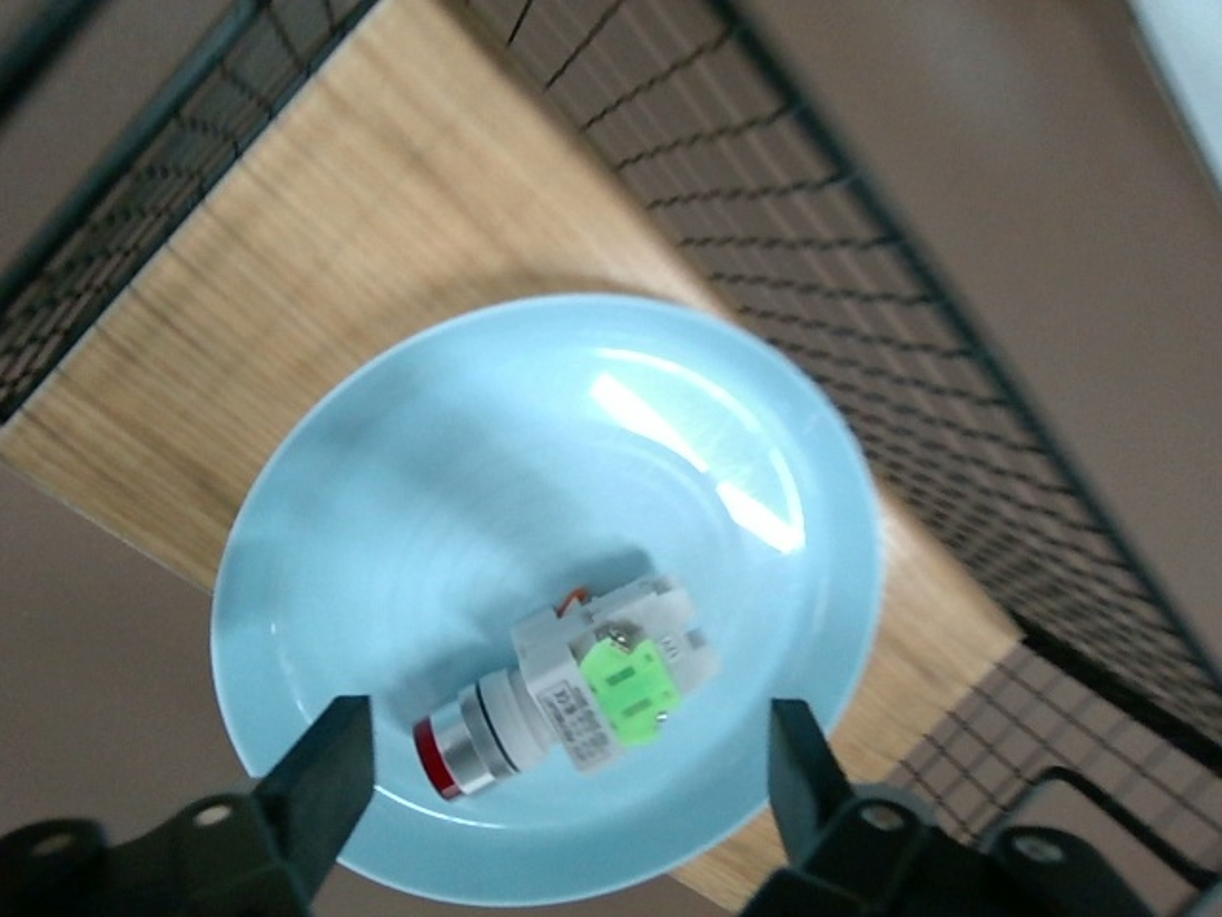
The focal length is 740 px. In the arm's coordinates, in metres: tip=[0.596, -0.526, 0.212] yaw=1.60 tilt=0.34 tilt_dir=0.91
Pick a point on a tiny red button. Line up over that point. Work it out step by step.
Tiny red button: at (554, 702)
Where the gripper would land: (544, 666)
Offset right in the picture ≈ 0.002 m
Offset up in the picture ≈ -0.009 m
Picture right, in the arm's axes = (cos(yaw), sin(yaw)) = (cos(1.60), sin(1.60)) = (-0.029, 1.000)
Picture up, in the arm's axes = (-sin(yaw), cos(yaw)) = (-1.000, -0.029)
Move = offset right * picture right + offset up * picture up = 0.002 * (-0.029, 1.000) + (-0.009) * (-1.000, -0.029) = (0.009, 0.002) m
Goal = tip + move = (0.596, -0.526) + (0.009, 0.002) = (0.605, -0.524) m
Distance to move = sqrt(0.009^2 + 0.002^2) = 0.009 m
Lined up to begin with (within 0.02 m)? 0.009 < 0.02, so yes
